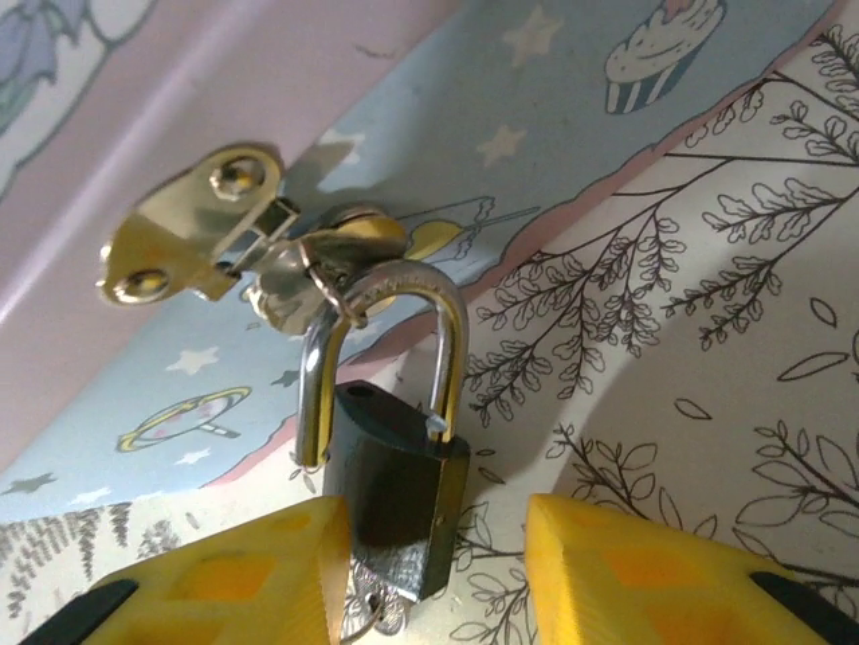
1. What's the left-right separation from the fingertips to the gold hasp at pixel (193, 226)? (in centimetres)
Left by 3 cm.
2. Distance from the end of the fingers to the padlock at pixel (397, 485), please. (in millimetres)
11 mm.
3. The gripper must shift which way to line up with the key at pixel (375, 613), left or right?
Left.
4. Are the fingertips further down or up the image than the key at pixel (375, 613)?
Up.
